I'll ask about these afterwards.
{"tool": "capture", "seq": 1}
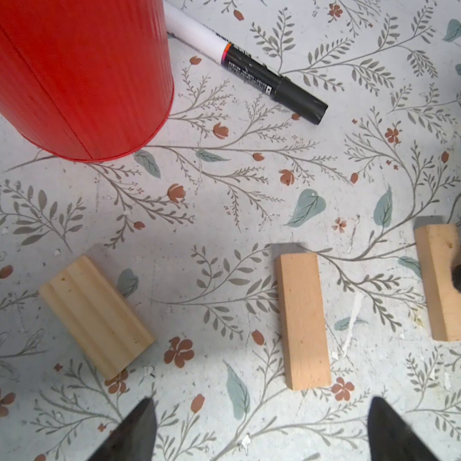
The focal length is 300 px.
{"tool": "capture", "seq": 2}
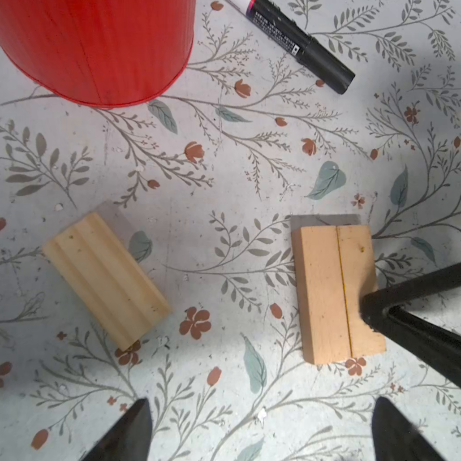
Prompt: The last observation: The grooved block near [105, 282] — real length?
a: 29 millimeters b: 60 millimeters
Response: b

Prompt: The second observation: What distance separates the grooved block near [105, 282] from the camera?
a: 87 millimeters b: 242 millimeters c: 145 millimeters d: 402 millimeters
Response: c

